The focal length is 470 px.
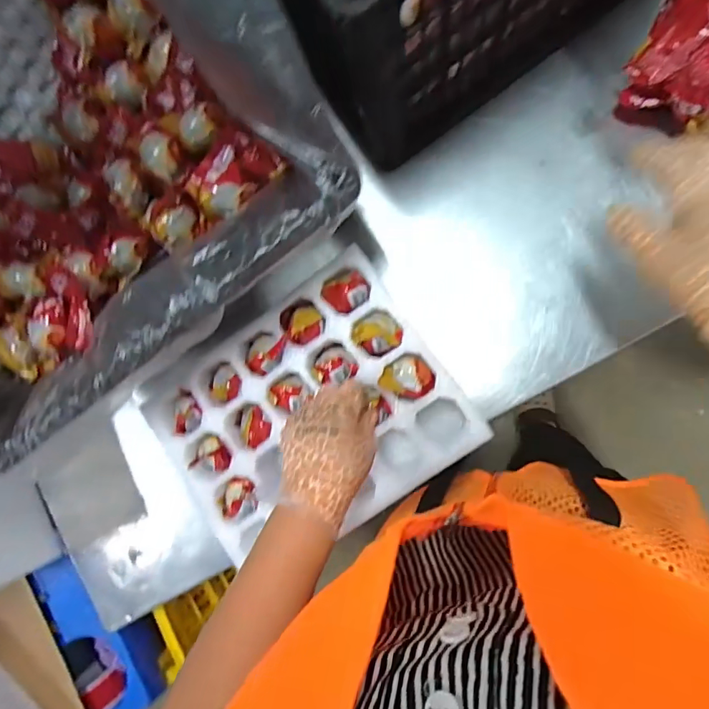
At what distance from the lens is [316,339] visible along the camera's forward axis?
48.7 cm

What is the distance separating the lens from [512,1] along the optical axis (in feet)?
1.372

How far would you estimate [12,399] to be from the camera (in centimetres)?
47.0

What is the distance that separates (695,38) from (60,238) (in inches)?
26.62

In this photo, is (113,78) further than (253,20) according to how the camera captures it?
Yes

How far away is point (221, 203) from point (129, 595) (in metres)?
0.496

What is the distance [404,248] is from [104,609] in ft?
1.942

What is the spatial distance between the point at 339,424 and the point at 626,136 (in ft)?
1.423

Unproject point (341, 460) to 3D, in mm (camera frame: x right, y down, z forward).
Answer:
(-11, 89, 396)

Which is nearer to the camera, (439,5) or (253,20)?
(253,20)

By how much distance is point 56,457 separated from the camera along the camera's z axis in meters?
0.450

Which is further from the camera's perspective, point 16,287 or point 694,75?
point 16,287

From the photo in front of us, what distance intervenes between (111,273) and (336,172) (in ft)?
0.959

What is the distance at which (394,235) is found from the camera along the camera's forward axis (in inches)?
22.77

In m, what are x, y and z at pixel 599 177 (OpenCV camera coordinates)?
(0.263, -0.190, 0.504)

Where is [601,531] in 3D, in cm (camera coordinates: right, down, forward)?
(16.7, 12.0, 31.8)

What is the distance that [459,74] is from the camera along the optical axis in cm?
47.9

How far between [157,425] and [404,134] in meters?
0.416

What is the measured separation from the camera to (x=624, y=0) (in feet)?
1.803

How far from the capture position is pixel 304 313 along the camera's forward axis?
0.497m

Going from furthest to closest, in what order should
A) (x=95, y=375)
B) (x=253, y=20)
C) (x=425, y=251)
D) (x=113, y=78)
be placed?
(x=425, y=251) → (x=113, y=78) → (x=95, y=375) → (x=253, y=20)

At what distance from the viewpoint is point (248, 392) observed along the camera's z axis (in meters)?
0.491

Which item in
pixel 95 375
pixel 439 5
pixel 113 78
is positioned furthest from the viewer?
pixel 113 78
